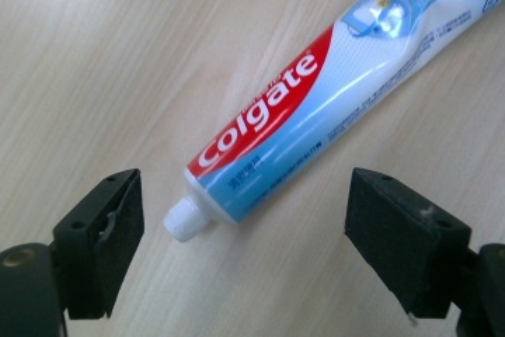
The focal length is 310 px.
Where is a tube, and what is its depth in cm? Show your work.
Location: (310, 120)
Edges: (290, 64), (345, 129)
Span in pixels = sqrt((345 - 290)**2 + (129 - 64)**2) = 85 px
True span ~ 3.9 cm
Distance from the camera = focal length * true span / span in pixels = 310 * 3.9 / 85 = 14.2 cm
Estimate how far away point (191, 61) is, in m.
0.184
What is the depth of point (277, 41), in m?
0.174
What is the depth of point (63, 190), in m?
0.195
